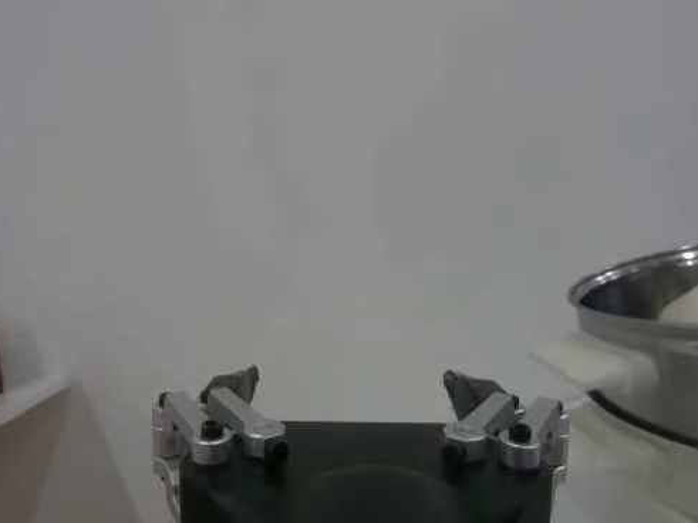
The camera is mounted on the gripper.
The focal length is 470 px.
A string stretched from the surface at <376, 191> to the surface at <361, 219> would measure 4 cm.
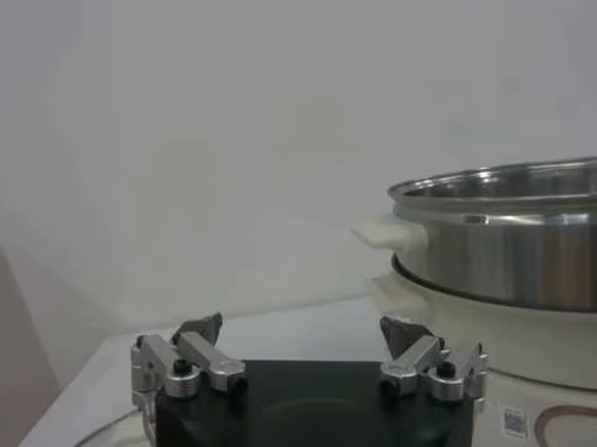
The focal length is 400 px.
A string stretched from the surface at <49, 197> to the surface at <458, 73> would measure 71 cm.
